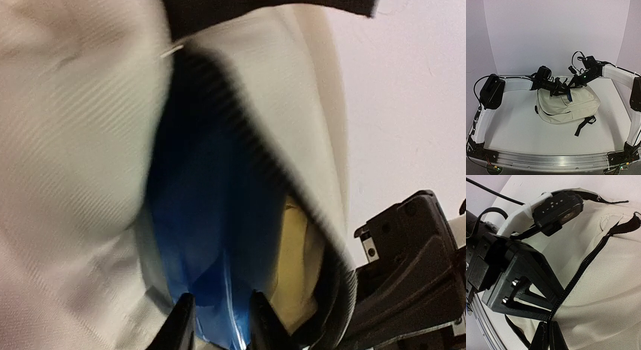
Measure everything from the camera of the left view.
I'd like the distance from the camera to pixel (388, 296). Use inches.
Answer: 3.3 in.
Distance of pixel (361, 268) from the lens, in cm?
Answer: The camera is 13.8 cm from pixel (361, 268).
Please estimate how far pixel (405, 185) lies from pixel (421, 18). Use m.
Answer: My estimate is 0.375 m.
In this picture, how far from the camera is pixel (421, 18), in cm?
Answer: Roughly 36.6 cm.
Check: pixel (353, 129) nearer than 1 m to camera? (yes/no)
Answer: yes
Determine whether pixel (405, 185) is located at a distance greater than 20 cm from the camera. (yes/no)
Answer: yes
